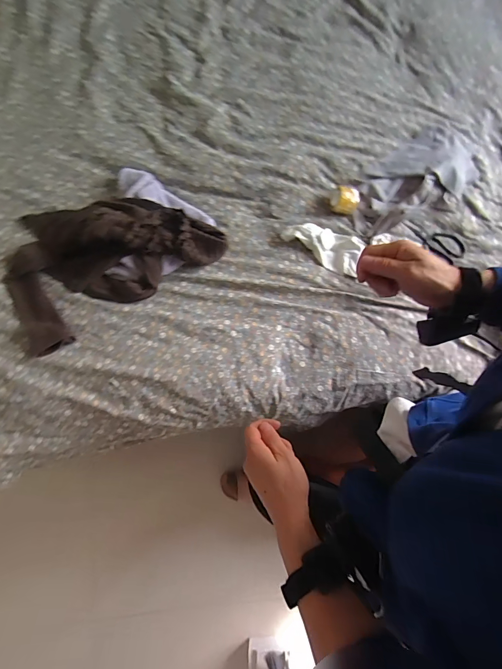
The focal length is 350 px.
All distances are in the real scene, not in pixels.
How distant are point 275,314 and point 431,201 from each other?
509 mm

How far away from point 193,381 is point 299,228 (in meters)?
0.45

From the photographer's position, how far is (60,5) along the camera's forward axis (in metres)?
1.11

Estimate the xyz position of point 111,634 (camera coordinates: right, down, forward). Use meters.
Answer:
(-0.500, 1.075, 1.262)

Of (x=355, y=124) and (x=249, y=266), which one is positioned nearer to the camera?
(x=249, y=266)

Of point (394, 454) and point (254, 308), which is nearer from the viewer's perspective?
point (394, 454)

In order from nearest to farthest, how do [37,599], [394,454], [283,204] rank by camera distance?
[394,454], [283,204], [37,599]

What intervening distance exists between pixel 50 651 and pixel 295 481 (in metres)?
1.46

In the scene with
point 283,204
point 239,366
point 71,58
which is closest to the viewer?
point 239,366

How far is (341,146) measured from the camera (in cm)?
95.9

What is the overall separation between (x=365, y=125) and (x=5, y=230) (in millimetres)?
1003

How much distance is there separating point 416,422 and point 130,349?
24.03 inches

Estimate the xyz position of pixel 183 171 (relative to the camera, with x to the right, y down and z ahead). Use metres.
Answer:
(-0.181, -0.436, 0.944)

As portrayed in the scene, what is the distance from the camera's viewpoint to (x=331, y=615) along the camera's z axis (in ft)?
1.06

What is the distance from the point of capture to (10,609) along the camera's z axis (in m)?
1.29

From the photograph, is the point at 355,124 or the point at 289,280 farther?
the point at 355,124

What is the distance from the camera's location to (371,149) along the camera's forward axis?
3.140 feet

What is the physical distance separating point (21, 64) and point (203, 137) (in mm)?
611

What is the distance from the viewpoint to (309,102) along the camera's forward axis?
1.01 metres

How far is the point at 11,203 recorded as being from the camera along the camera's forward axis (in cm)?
92.5

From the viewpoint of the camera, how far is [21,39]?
3.503 feet

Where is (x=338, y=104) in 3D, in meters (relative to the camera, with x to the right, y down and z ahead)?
(0.248, -0.652, 0.998)

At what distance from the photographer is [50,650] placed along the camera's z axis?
123.2cm
